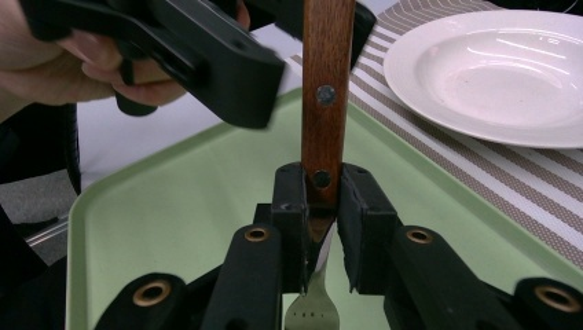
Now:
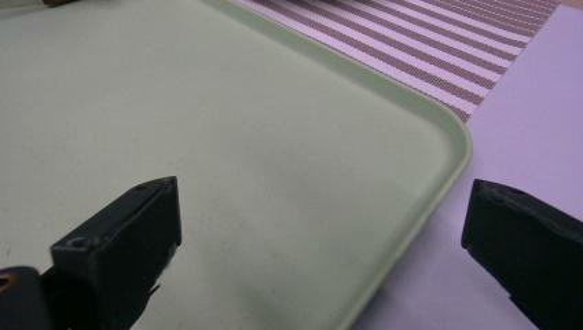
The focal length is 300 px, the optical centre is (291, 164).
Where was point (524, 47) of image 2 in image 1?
out of view
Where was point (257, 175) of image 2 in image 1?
out of view
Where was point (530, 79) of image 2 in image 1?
out of view
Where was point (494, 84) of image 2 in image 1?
out of view
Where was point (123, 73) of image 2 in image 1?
hidden
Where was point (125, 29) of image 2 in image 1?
hidden
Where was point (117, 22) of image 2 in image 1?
hidden
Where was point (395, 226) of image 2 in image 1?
out of view
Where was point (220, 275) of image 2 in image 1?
out of view
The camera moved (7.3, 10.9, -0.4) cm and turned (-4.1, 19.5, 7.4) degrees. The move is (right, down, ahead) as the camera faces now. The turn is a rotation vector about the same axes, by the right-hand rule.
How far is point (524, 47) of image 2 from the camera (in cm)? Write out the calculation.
In image 1: out of view, so can't triangulate
Depth ≈ 23.9 cm
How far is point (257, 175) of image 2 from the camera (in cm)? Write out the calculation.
In image 1: out of view, so can't triangulate
Depth ≈ 15.5 cm
